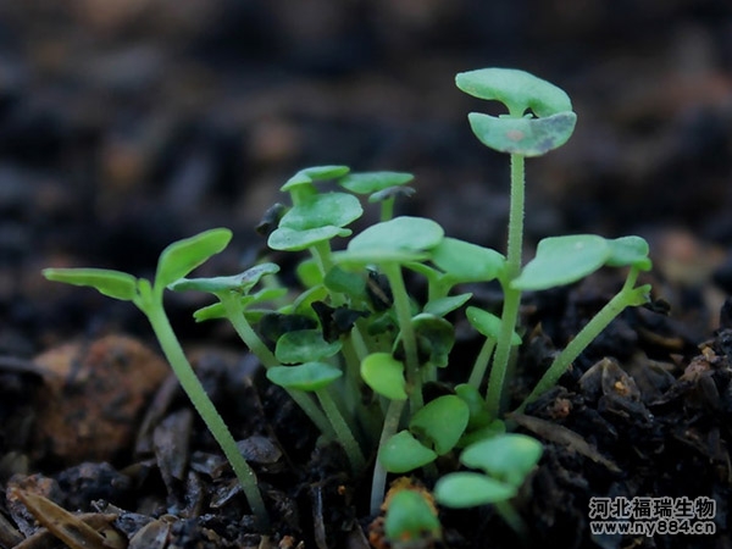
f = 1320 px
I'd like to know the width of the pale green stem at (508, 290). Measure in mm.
1 millimetre.

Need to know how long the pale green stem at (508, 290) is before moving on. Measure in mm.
18 millimetres.

